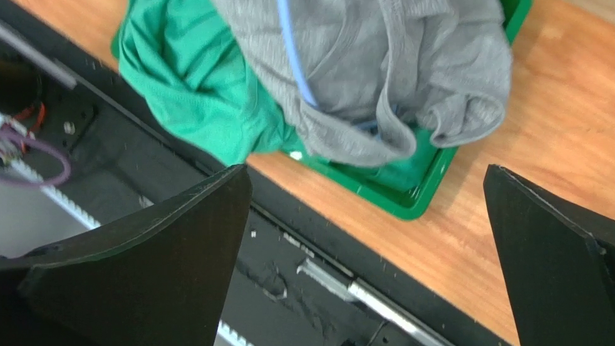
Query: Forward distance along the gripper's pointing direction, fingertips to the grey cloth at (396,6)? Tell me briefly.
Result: Something like 18.6cm.
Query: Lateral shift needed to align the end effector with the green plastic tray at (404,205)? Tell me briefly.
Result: About 3.4cm to the right, I think.
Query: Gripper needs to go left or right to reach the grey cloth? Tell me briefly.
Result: Right for the grey cloth.
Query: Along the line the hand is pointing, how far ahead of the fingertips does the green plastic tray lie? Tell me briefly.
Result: The green plastic tray: 9.8cm.
